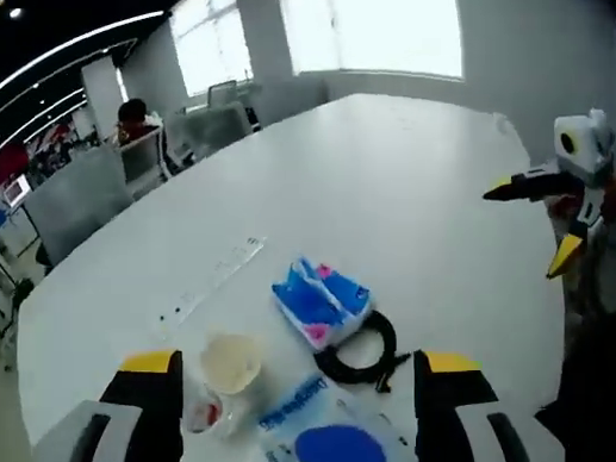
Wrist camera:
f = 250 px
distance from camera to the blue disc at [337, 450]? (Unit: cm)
Approximately 18.9cm.
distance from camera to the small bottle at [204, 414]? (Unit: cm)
Approximately 16.6cm.
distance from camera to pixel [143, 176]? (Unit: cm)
Approximately 173.4cm.
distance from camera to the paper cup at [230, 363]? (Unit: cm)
Approximately 22.7cm.
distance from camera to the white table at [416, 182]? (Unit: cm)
Approximately 58.3cm.
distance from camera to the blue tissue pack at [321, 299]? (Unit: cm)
Approximately 32.9cm.
